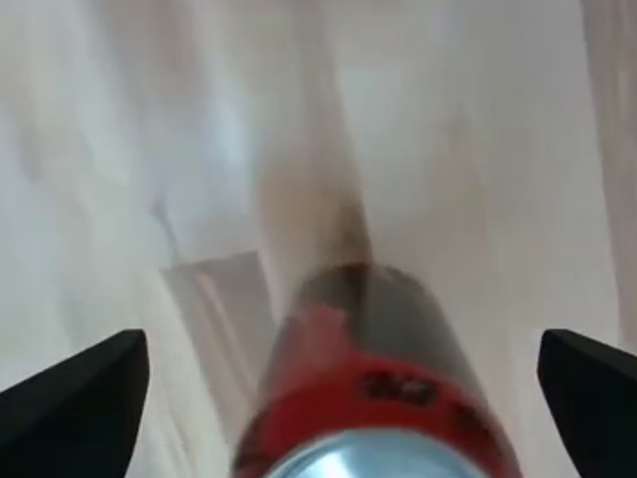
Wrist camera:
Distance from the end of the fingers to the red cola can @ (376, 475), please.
The fingertips are 22 mm from the red cola can @ (376, 475).
